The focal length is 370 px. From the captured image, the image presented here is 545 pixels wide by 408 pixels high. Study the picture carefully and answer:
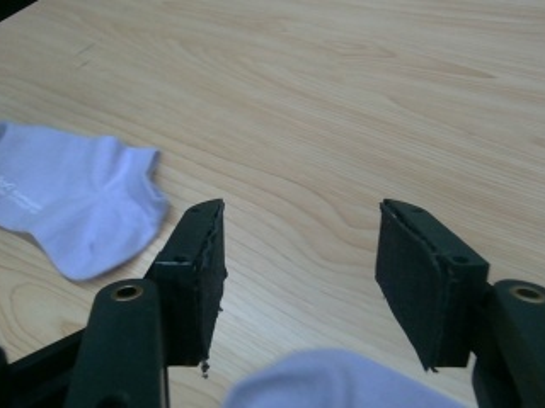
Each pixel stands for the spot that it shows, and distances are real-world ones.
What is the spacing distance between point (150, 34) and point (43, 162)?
0.17 m

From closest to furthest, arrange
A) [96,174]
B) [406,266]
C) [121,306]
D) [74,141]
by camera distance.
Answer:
1. [121,306]
2. [406,266]
3. [96,174]
4. [74,141]

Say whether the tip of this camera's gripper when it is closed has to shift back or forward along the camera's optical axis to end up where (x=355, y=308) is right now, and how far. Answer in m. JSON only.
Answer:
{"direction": "forward", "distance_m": 0.061}

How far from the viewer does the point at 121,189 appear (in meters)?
0.23

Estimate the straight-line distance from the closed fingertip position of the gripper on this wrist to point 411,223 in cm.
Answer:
3.5

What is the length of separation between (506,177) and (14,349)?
0.901 feet

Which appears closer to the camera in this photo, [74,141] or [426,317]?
[426,317]

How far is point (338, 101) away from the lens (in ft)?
0.86

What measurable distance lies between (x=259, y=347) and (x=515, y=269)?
126 millimetres

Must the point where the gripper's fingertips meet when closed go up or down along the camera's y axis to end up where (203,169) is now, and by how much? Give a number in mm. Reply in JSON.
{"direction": "up", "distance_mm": 29}

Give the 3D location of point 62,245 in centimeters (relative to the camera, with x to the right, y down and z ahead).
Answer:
(-11.7, 2.3, 20.4)

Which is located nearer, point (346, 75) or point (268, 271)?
point (268, 271)

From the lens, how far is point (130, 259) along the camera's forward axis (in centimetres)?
20.4

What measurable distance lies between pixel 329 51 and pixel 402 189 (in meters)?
0.15

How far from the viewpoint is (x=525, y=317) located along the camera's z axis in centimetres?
6.0

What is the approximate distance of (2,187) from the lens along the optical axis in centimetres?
23.9

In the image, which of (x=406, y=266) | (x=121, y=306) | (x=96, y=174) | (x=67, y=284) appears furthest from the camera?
(x=96, y=174)

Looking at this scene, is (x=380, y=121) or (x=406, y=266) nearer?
(x=406, y=266)

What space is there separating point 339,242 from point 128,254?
0.11 m

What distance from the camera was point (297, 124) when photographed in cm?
25.3

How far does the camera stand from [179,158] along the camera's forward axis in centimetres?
24.7

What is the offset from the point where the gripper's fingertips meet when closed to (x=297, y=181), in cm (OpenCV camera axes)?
(0.7, -2.0, 11.1)

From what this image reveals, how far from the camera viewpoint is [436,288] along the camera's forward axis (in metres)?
0.07

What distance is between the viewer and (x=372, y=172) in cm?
22.1

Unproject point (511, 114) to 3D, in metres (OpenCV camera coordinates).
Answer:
(0.153, -0.057, 0.236)

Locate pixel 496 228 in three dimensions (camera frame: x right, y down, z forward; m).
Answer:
(0.115, 0.013, 0.190)

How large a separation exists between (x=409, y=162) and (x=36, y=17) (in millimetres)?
426
